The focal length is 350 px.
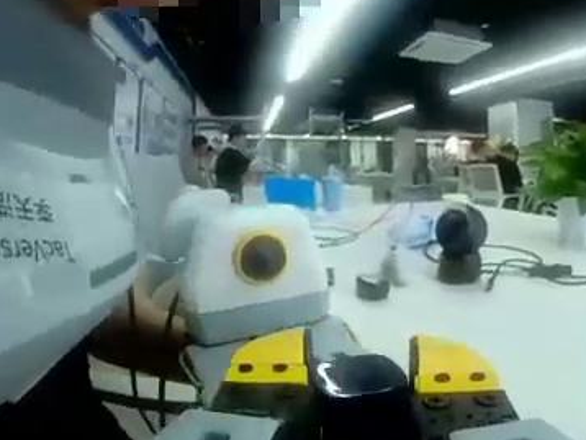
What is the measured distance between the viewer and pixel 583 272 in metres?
0.499

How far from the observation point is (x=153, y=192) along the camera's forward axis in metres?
1.301

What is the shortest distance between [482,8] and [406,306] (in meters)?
3.490

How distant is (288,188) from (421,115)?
421.4 centimetres

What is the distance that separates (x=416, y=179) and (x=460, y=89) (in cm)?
154.7

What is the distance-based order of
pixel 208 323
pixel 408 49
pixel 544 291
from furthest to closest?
pixel 408 49 → pixel 544 291 → pixel 208 323

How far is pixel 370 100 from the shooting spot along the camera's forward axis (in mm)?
5344

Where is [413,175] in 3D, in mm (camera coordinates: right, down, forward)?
(1843, -669, 5095)

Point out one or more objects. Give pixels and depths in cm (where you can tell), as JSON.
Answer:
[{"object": "black cap", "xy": [362, 388], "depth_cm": 8.2}, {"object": "cable", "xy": [555, 272]}, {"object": "potted plant", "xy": [583, 172], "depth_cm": 59.1}]

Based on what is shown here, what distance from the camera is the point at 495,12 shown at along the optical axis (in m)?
2.604

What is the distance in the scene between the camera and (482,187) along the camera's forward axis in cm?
328.6

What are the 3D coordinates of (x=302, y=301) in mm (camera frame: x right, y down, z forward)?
(4, 45, 190)

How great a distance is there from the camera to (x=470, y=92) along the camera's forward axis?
4421mm

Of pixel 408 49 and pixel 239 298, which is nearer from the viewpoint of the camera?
pixel 239 298

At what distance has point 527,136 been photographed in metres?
3.782

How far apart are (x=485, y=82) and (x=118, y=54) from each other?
14.703ft

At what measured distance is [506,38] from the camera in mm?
3010

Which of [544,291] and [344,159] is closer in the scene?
[544,291]
